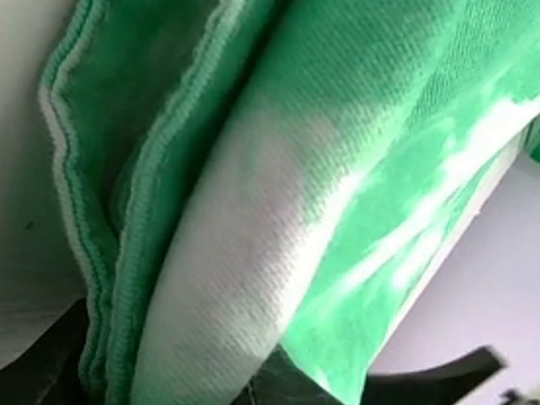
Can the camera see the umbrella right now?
Nope
Looking at this photo, would you say the spot at (539, 151) is nearer to the camera than the cloth at pixel (366, 71)?
Nope
